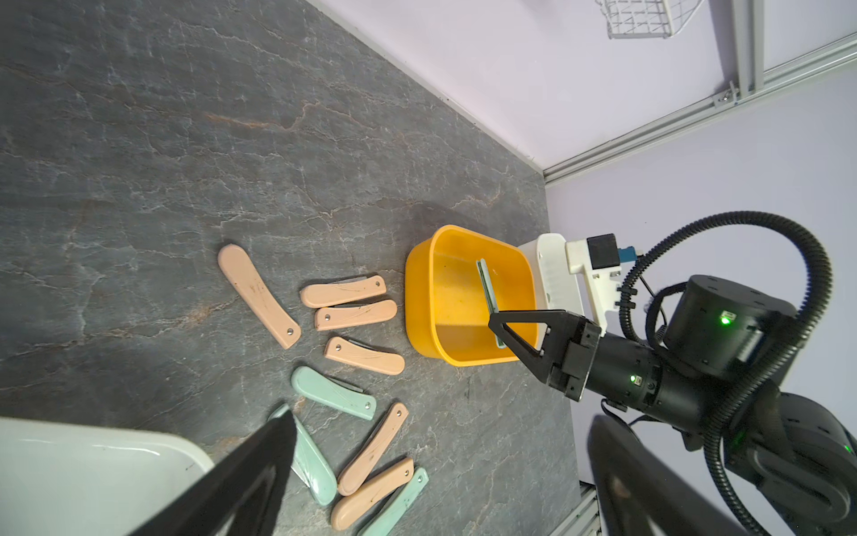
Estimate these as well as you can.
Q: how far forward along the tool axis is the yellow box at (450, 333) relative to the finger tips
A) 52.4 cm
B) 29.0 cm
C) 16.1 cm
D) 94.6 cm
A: B)
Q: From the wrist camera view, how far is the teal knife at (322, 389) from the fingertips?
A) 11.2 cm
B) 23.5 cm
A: B)
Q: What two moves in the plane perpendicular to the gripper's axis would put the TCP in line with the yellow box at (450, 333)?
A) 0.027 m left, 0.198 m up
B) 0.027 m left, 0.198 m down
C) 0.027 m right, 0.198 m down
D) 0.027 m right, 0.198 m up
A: C)
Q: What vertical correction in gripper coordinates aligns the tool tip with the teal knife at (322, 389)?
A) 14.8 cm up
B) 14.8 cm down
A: B)
